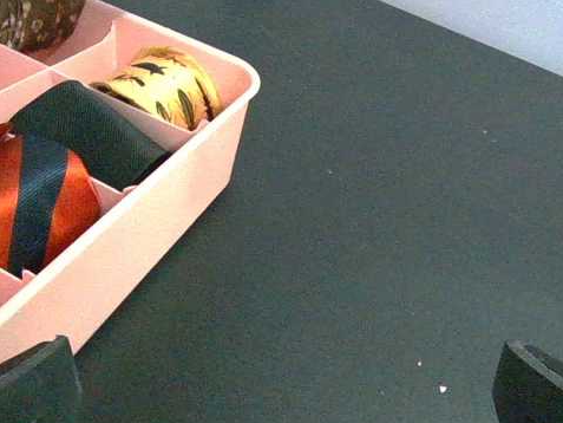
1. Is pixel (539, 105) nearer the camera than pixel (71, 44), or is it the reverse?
Pixel (71, 44)
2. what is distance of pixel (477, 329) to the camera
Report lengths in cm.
28 centimetres
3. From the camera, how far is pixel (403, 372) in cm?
25 centimetres
